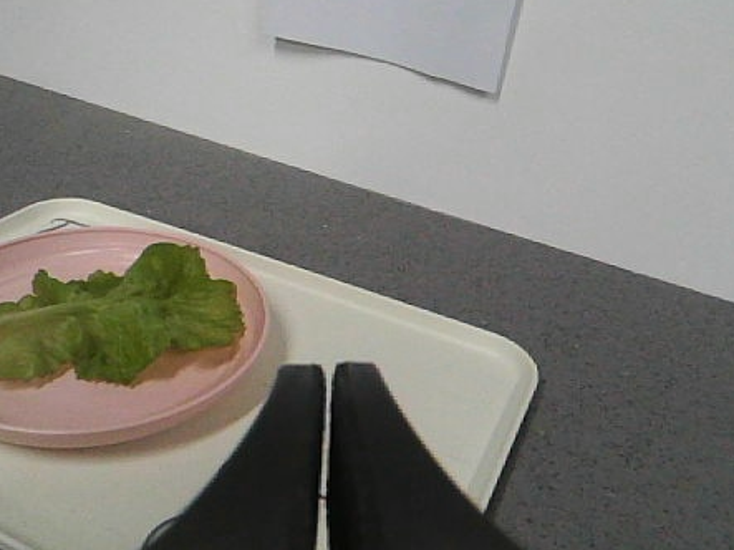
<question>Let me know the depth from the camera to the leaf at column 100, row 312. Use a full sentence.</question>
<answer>The depth of the leaf at column 100, row 312 is 46.0 cm.</answer>
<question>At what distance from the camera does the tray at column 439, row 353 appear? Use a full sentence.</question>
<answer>The estimated depth of the tray at column 439, row 353 from the camera is 51.3 cm.</answer>
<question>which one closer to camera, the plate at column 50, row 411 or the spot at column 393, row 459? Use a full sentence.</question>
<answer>In the depth comparison of the plate at column 50, row 411 and the spot at column 393, row 459, the closer one is the spot at column 393, row 459.</answer>
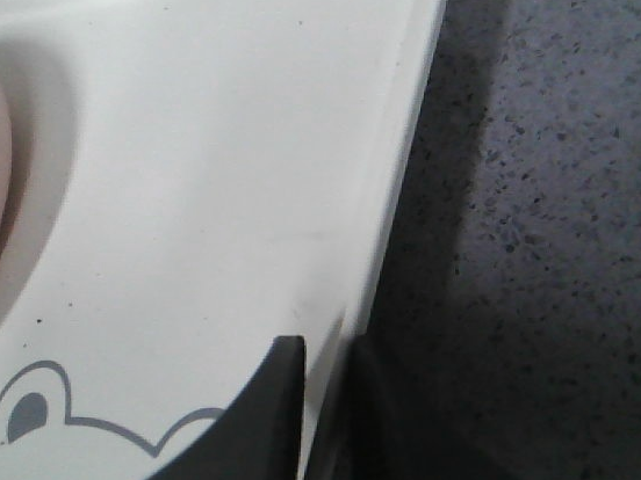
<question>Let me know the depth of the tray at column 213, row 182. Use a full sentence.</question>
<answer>The depth of the tray at column 213, row 182 is 18.5 cm.</answer>
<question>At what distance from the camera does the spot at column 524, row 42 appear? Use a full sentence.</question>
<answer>The estimated depth of the spot at column 524, row 42 from the camera is 16.1 cm.</answer>
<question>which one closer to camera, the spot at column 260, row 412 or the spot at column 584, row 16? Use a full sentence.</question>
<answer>In the depth comparison of the spot at column 260, row 412 and the spot at column 584, row 16, the closer one is the spot at column 260, row 412.</answer>
